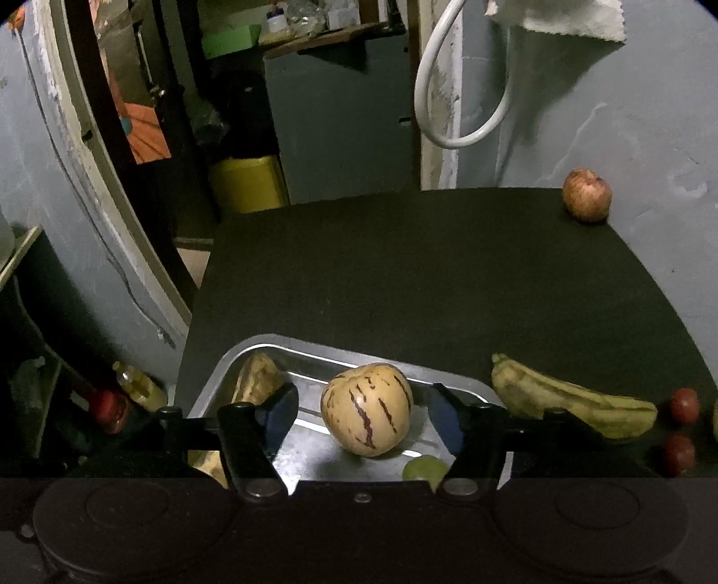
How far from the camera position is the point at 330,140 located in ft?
3.081

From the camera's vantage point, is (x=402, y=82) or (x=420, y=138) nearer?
(x=420, y=138)

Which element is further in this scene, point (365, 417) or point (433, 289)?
point (433, 289)

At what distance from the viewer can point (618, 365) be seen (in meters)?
0.218

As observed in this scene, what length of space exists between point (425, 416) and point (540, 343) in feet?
0.370

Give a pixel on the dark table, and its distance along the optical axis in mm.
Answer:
[426, 269], 300 mm

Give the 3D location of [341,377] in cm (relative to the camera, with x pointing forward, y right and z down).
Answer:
(18.4, -1.3, 3.6)

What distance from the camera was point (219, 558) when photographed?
38 millimetres

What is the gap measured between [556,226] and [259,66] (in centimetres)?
173.4

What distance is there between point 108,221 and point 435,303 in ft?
2.493

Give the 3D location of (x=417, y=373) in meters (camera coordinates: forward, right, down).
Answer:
(0.215, 0.035, 0.041)

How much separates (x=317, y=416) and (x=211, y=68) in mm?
1872

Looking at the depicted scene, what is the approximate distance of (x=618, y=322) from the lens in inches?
9.61

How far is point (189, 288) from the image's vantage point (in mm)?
940

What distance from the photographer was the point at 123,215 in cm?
61.8

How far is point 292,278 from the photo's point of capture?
1.000ft

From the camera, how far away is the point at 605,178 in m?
0.325

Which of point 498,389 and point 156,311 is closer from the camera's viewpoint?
point 498,389

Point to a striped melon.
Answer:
[366,416]
